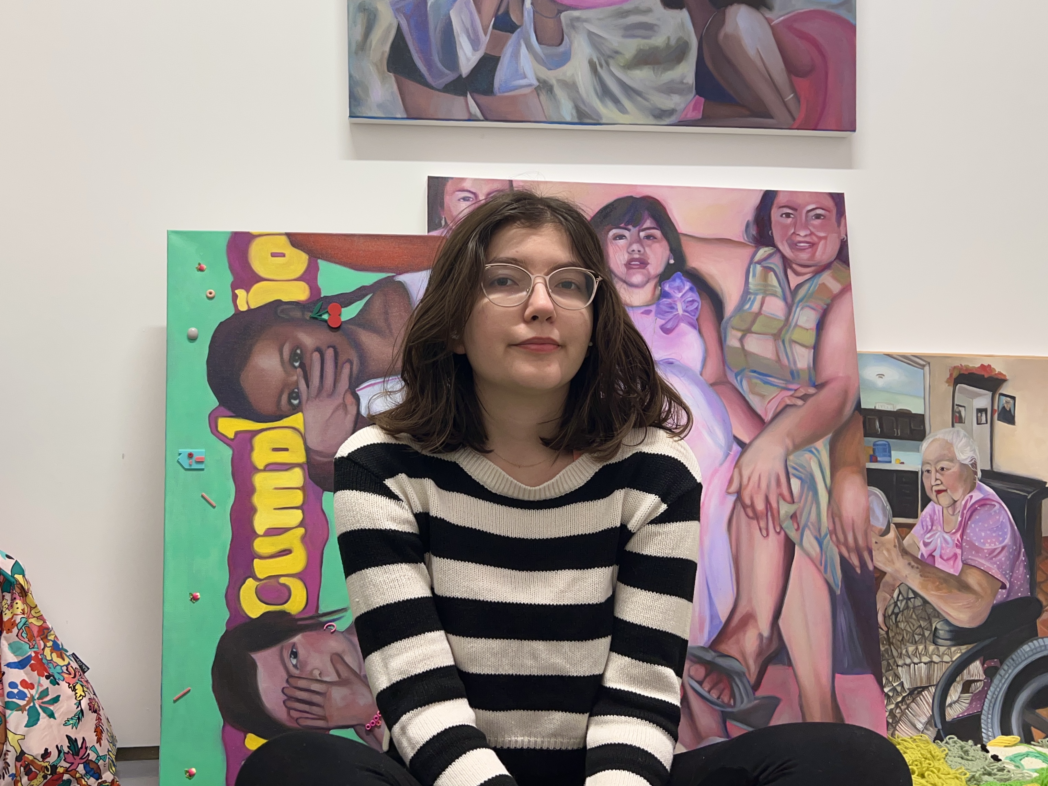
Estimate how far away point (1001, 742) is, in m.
1.550
